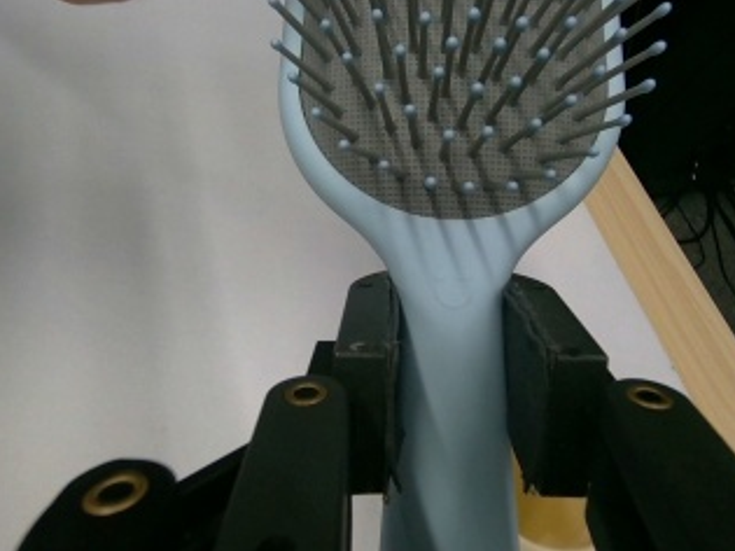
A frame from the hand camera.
What is the depth value of pixel (197, 447)? [cm] Tell me briefly. 26.7 centimetres.
What is the distance between the camera and pixel (99, 269)? [cm] Tell me briefly. 30.0 centimetres, roughly.
If I'm looking through this camera, how far away is pixel (712, 129)? [cm] Tell me briefly. It's roughly 115.7 centimetres from the lens.
Quick one: pixel (638, 129) nearer the lens than pixel (640, 269)? No.
distance camera pixel (206, 50)
[cm] Tell me briefly. Its depth is about 39.4 centimetres.
If I'm looking through this camera, how far away is pixel (134, 440)? [cm] Tell me briefly. The camera is 26.3 centimetres from pixel (134, 440).
